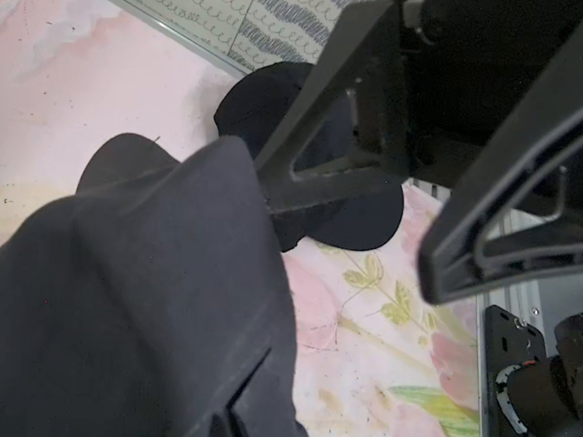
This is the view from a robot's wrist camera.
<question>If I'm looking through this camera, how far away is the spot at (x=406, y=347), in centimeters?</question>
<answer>The z-distance from the camera to the spot at (x=406, y=347) is 52.1 centimeters.</answer>
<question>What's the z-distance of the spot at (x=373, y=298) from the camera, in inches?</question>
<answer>Looking through the camera, the spot at (x=373, y=298) is about 20.9 inches away.</answer>
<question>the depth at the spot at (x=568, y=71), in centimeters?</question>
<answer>The distance from the camera to the spot at (x=568, y=71) is 11.7 centimeters.</answer>
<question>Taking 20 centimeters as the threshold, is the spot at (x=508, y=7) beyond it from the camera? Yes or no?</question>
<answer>no</answer>
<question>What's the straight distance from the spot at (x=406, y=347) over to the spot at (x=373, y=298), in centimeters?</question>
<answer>In the real scene, the spot at (x=406, y=347) and the spot at (x=373, y=298) are separated by 5.4 centimeters, point to point.</answer>
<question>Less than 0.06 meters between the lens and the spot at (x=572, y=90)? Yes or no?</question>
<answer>no</answer>
